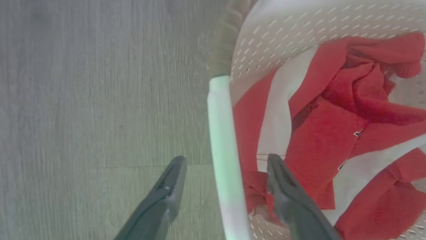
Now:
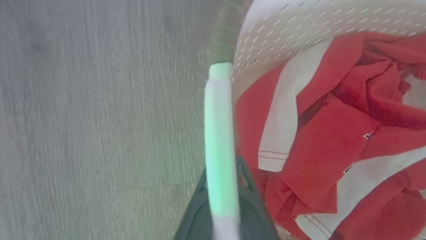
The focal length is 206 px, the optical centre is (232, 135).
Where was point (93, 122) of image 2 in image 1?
[86, 96]
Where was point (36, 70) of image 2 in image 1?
[34, 39]
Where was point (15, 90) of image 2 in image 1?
[10, 57]
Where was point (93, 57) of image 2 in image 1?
[93, 31]
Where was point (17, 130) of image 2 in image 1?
[8, 98]
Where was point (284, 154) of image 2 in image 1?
moved
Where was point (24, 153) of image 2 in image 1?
[13, 122]
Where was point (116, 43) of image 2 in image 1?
[117, 20]
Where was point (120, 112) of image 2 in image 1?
[115, 88]
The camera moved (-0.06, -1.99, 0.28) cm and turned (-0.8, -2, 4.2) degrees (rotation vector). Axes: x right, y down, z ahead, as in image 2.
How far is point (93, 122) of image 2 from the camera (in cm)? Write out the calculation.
Match in image 1: (86, 96)
Lens distortion: small
Without the rotation = (86, 96) rotated by (0.8, 2, -4.2) degrees = (94, 104)
Shift in y = 104 − 122 = -18 px
Pixels from centre = 104 − 135 = -31 px
Depth = (focal length × move down − pixels from centre × move ahead) ÷ shift = (206 × (-1.99) − (-31) × 0.28) ÷ (-18) = (-409.94 − (-8.68)) ÷ (-18) = -401.26 ÷ (-18) = 22.3 cm
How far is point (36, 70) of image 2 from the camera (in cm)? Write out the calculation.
Match in image 1: (34, 39)
Lens distortion: too large to triangulate
Estimated depth ≈ 21.2 cm
